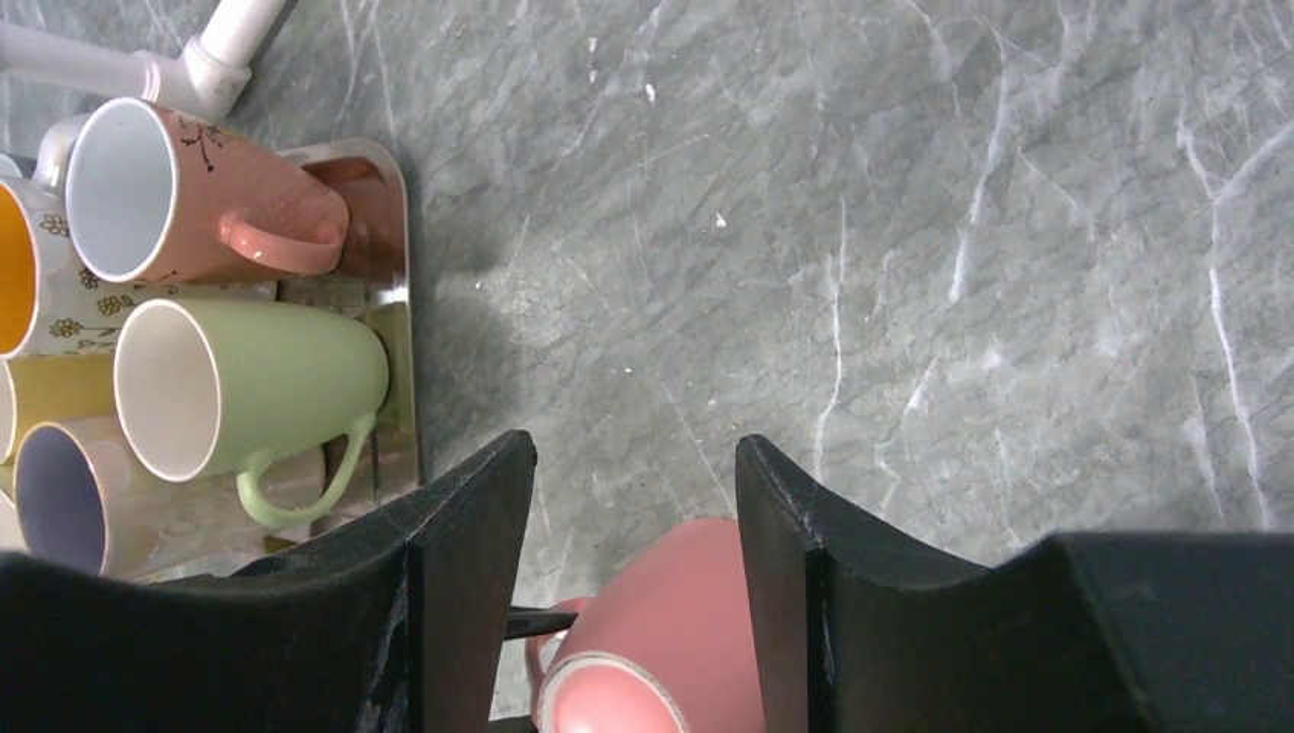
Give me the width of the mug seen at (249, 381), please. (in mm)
83mm
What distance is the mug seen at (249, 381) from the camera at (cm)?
Depth: 28.5cm.
